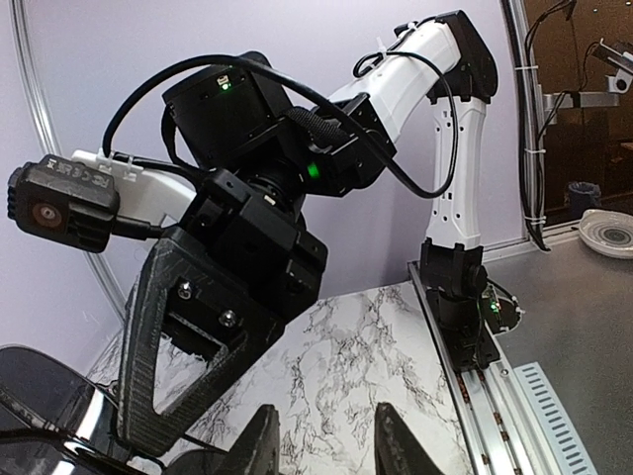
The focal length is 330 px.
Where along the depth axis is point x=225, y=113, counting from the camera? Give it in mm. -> 179
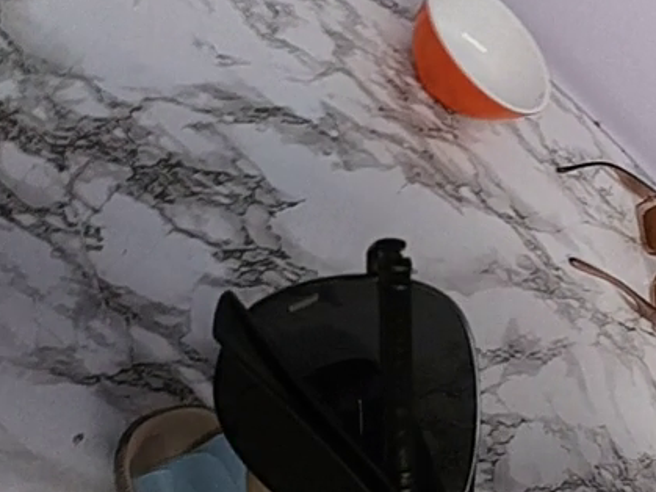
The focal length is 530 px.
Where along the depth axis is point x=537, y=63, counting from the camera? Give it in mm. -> 367
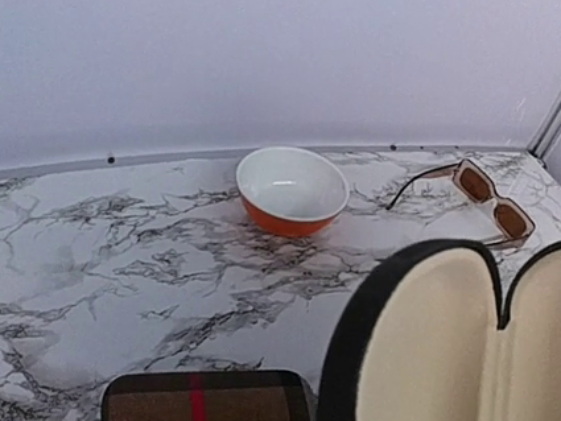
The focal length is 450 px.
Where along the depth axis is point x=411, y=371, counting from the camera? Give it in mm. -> 112
